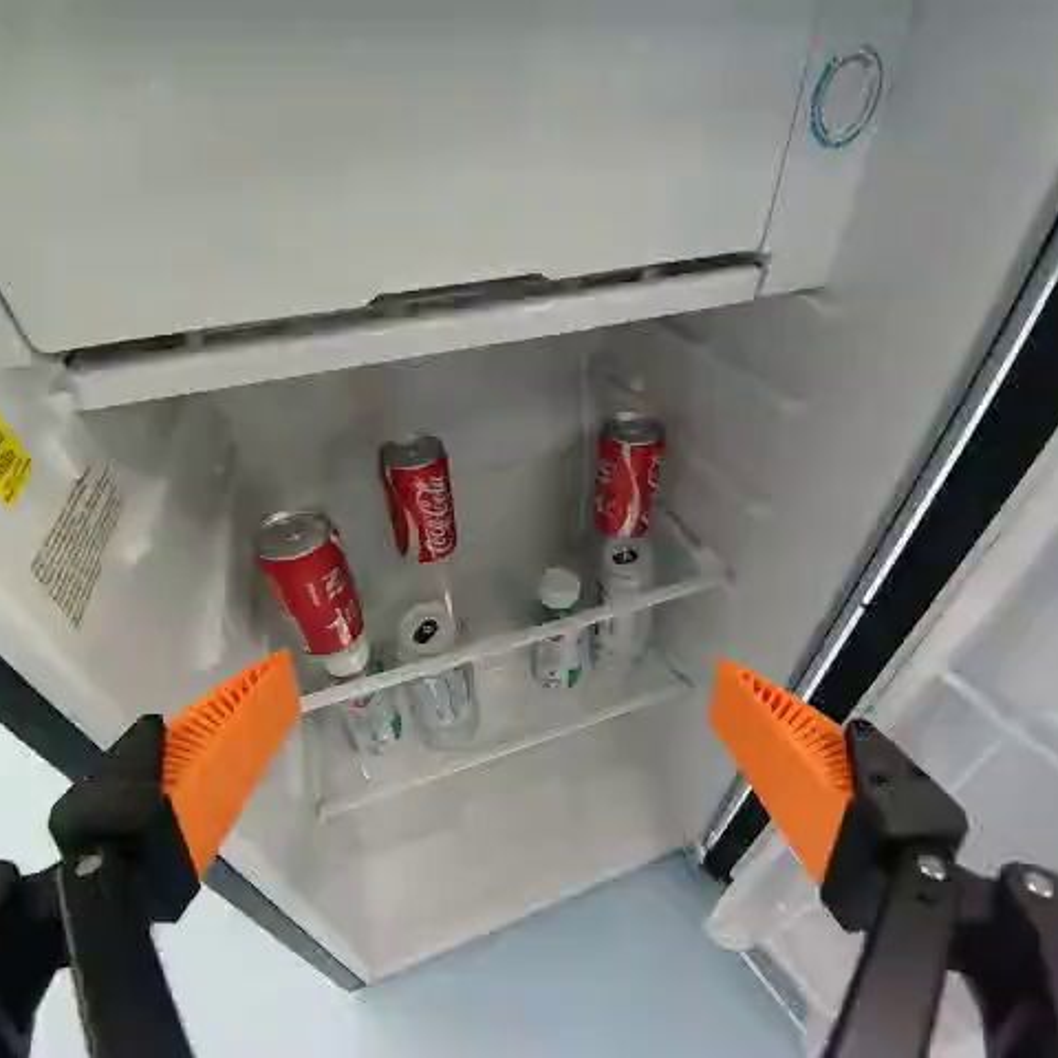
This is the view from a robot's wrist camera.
**Roughly how long would you say the red can located at (x=633, y=439) is (cm)? Tell me briefly.**
Maybe 11.3 centimeters.

**How wide must the gripper open to fit around the red can located at (x=633, y=439) (cm)? Tell me briefly.**
5.3 centimeters wide.

**Please compare the red can located at (x=633, y=439) and the fridge located at (x=139, y=263) and say which is nearer to the camera. Tell me briefly.**
The fridge is nearer.

